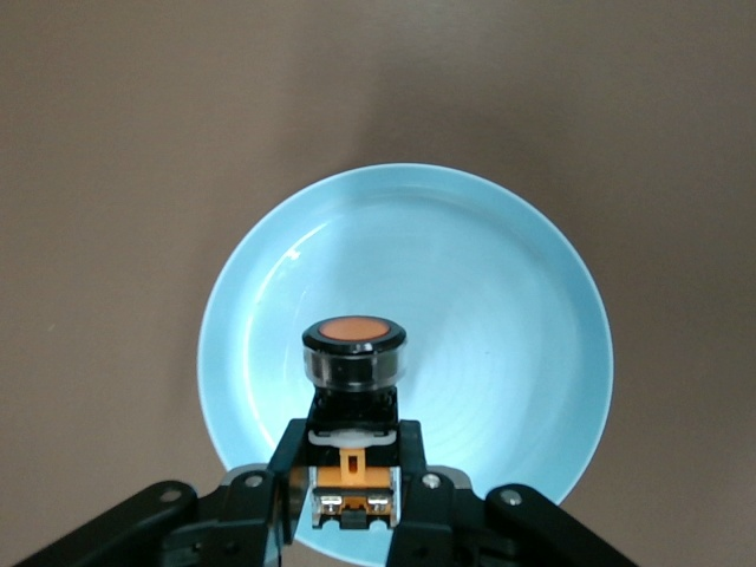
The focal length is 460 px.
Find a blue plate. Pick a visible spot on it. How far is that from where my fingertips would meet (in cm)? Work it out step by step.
Where the fingertips would meet: at (353, 461), depth ≈ 16.4 cm
Blue plate: at (431, 248), depth ≈ 21.1 cm
Forward = object depth − fingertip depth = 21.1 − 16.4 = 4.7 cm
Right of the fingertips ≈ 3.3 cm
Down from the fingertips ≈ -8.1 cm
Total distance = √(forward² + right² + down²) = √(4.7² + 3.3² + (-8.1)²) = 9.9 cm
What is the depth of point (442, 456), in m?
0.22
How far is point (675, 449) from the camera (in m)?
0.22
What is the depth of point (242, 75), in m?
0.21
